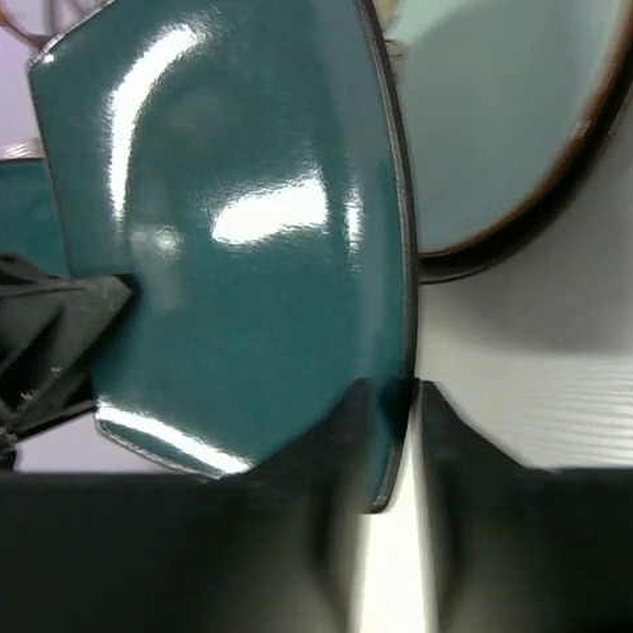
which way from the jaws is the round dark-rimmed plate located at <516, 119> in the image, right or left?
right
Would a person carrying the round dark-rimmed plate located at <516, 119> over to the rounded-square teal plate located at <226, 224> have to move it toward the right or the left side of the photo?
left
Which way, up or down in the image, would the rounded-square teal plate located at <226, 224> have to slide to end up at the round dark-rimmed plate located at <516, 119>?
up
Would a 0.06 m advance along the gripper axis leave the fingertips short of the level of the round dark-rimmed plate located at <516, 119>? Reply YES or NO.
YES
